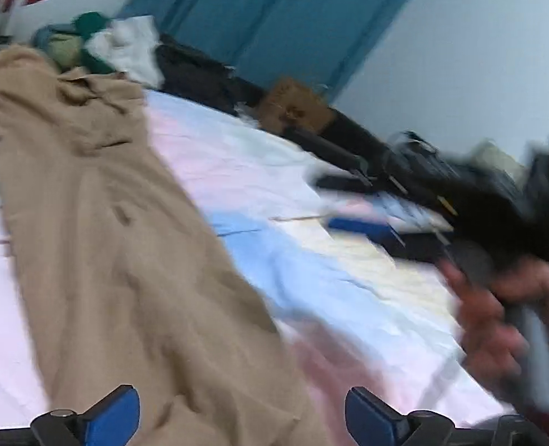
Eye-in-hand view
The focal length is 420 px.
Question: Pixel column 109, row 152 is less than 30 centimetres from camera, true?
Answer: nope

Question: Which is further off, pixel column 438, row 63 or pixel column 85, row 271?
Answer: pixel column 438, row 63

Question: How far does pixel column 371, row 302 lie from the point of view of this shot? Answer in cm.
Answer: 59.6 centimetres

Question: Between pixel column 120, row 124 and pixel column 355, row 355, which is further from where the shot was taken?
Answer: pixel column 120, row 124

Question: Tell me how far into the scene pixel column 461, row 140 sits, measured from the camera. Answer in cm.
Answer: 187.0 centimetres

